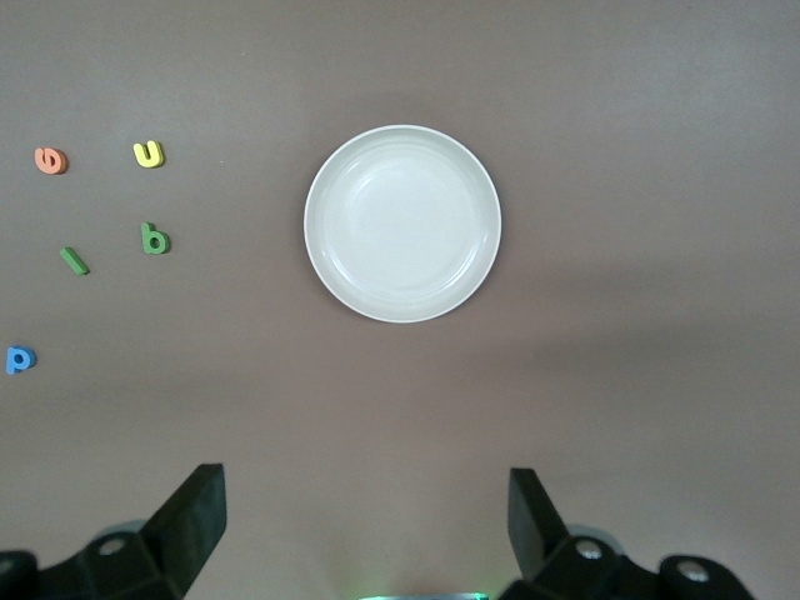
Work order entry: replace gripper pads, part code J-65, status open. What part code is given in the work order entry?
The part code is J-65.
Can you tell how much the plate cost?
No, the photo doesn't show what the plate cost.
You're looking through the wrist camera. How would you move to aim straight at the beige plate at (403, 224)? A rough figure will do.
Shift it 0.01 m to the right and 0.10 m up.
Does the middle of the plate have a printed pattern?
No, the middle of the plate looks plain, with no printed pattern.
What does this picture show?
A round white plate sits on a plain grey-brown surface with five small colourful letter-shaped pieces to its left and two dark gripper fingers at the bottom edge.
